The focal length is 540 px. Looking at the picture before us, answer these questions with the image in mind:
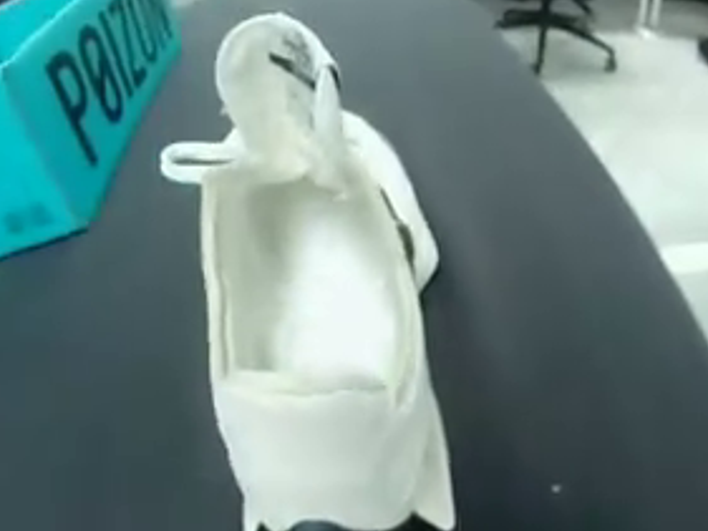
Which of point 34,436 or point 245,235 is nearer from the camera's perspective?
point 245,235

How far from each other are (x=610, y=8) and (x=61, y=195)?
3.222 m

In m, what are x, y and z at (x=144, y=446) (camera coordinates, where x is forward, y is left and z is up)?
(0.256, 0.114, -0.091)

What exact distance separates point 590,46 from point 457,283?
2.473m

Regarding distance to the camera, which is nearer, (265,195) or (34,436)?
(265,195)

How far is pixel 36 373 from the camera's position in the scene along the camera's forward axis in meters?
0.303

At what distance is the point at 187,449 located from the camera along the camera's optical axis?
0.825 ft

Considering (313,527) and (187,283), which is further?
(187,283)

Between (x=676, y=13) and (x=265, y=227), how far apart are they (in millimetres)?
3596

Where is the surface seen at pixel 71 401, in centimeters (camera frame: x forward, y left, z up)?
(28.4, 17.4, -7.4)

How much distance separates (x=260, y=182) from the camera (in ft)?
0.676

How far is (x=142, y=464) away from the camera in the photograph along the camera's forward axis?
24.9 centimetres

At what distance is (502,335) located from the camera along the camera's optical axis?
0.892 feet

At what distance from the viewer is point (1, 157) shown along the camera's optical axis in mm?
329

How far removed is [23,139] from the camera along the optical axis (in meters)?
0.324

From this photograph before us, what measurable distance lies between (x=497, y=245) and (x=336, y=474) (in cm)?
21.3

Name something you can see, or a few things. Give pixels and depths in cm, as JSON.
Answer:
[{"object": "teal shoebox", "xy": [3, 117], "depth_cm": 30.8}, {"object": "shoe", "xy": [318, 343], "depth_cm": 18.8}]

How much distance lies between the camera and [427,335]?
0.913 ft
